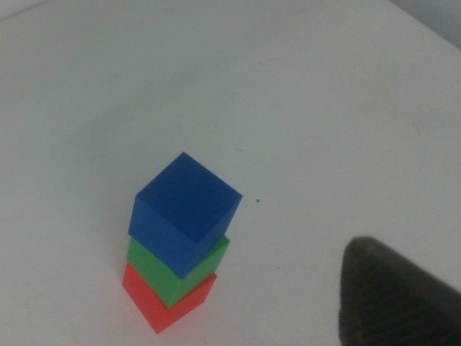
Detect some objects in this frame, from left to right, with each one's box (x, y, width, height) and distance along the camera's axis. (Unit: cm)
1. red cube: [123, 263, 94, 71]; 44.7 cm
2. green cube: [127, 236, 102, 72]; 40.7 cm
3. blue cube: [128, 153, 113, 125]; 36.1 cm

